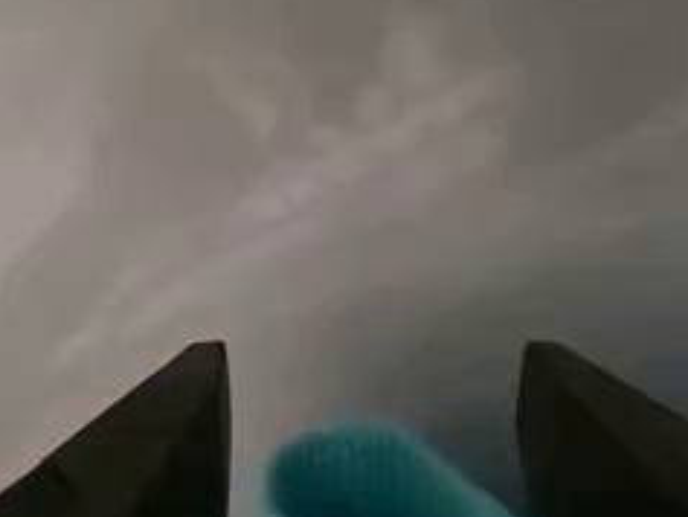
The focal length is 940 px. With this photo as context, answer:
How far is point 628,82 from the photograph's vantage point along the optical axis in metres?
0.144

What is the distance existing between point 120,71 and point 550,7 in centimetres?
6.8

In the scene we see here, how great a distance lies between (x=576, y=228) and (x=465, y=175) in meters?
0.020

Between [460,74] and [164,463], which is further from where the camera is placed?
[460,74]

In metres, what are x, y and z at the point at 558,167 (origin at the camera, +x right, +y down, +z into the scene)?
(0.034, -0.015, 0.152)

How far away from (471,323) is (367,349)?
0.020 meters

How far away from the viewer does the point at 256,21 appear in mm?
146

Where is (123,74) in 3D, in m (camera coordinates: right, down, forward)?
(-0.037, -0.030, 0.153)

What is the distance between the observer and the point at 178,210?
16.5 centimetres

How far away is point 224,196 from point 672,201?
73 mm

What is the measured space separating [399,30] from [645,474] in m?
0.086

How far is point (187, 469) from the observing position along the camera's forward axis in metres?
0.080

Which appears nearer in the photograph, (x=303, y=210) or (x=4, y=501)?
(x=4, y=501)

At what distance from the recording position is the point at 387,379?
0.178 meters

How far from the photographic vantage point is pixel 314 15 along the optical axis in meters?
0.144

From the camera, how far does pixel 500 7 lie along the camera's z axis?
0.460ft

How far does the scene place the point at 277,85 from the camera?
0.496 ft

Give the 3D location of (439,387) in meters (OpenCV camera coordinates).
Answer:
(0.017, 0.024, 0.178)

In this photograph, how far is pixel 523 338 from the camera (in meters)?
0.170

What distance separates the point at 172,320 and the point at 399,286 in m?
0.044

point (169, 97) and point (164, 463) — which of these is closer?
point (164, 463)
